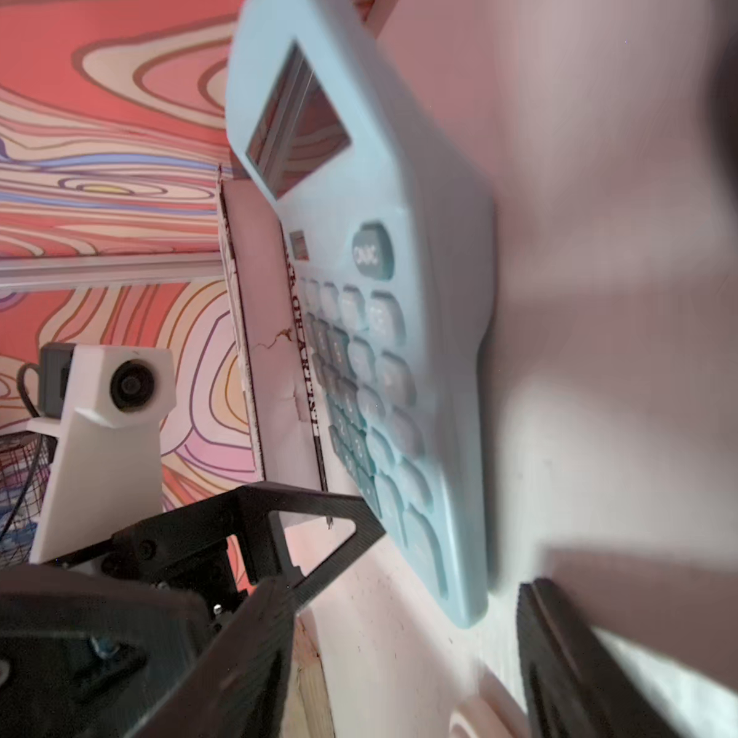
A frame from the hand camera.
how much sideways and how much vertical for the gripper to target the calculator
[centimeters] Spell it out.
left one centimetre, then up eight centimetres
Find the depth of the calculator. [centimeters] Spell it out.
nine centimetres
